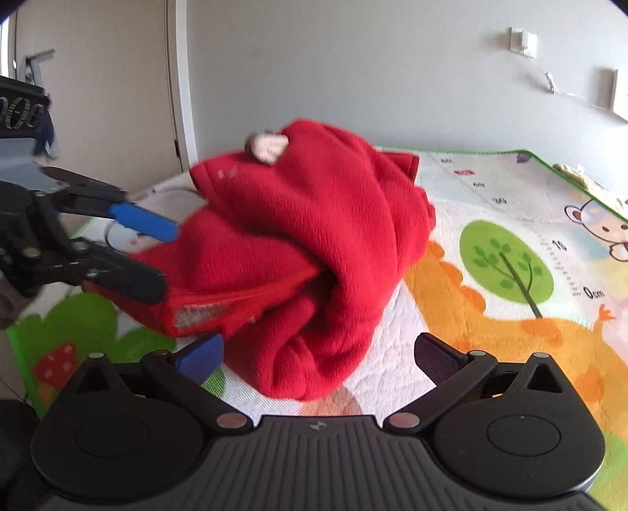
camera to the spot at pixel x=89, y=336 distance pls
9.1 inches

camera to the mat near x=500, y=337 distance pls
9.4 inches

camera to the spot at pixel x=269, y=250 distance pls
7.6 inches

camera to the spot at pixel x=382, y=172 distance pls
11.0 inches

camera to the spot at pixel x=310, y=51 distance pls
34.8 inches

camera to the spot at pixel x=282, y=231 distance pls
8.1 inches

